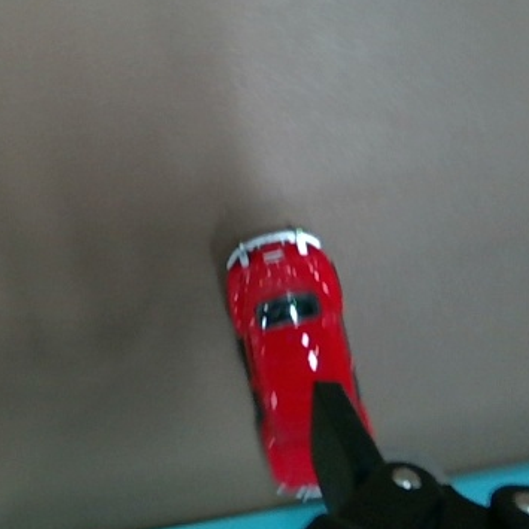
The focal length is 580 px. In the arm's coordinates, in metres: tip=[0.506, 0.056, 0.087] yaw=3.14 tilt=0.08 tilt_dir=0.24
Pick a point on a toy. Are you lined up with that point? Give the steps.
Toy: pixel (286, 298)
Where the gripper would land: (174, 293)
Gap right in the image ≈ 0.046 m
Gap up in the image ≈ 0.009 m
Image right, in the arm's axes = (cos(yaw), sin(yaw)) = (cos(3.14), sin(3.14)) = (-1.000, 0.002)
Image up, in the arm's axes = (-sin(yaw), cos(yaw)) = (-0.002, -1.000)
Move = gap right × image right + gap up × image up = 0.046 × (-1.000, 0.002) + 0.009 × (-0.002, -1.000) = (-0.046, -0.009) m
Target = tip + move = (0.506, 0.056) + (-0.046, -0.009) = (0.460, 0.047) m
Length of the move = √((-0.046)² + (-0.009)²) = 0.047 m
Lined up (within 0.02 m)? 0.047 ≥ 0.02, so no
